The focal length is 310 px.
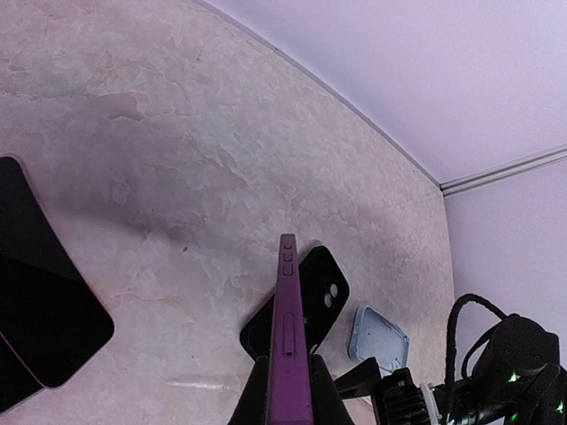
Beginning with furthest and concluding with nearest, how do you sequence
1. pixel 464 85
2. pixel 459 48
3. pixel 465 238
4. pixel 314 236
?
1. pixel 465 238
2. pixel 464 85
3. pixel 459 48
4. pixel 314 236

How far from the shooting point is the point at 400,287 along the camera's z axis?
485mm

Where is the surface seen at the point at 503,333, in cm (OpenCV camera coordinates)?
(17.5, 9.6, 19.5)

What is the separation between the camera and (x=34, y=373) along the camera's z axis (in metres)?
0.13

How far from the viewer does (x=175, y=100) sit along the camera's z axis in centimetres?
27.3

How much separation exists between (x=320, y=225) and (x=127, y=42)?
0.964ft

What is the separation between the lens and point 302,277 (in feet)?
1.07

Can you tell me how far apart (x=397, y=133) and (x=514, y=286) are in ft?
1.61

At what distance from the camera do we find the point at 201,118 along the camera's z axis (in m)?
0.29

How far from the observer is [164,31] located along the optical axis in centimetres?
27.8

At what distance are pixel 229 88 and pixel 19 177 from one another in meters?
0.23

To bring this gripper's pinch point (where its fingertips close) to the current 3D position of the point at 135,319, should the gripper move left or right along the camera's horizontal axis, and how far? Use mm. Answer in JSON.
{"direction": "left", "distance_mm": 110}

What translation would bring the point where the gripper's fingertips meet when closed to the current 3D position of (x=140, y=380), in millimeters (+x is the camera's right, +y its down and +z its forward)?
(-107, 72, 96)

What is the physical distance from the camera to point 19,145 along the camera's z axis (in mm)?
165

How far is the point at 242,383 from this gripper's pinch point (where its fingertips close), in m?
0.19

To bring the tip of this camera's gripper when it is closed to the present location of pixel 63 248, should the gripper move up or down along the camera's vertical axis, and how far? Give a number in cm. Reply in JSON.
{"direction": "up", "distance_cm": 2.7}

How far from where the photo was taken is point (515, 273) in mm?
635

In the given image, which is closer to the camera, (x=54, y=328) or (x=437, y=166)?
(x=54, y=328)

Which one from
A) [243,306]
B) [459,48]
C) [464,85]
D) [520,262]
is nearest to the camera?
[243,306]

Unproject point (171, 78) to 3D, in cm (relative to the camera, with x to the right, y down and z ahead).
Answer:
(-11.1, -13.2, 27.4)

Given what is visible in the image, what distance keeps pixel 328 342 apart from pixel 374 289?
0.415 feet

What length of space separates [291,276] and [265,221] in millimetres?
212

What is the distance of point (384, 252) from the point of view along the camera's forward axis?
1.535 ft

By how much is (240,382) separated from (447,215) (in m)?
0.79

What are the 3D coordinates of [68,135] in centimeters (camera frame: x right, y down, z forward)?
(-16.5, -6.0, 19.5)

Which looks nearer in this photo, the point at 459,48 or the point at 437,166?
the point at 459,48

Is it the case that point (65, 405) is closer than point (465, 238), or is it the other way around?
point (65, 405)
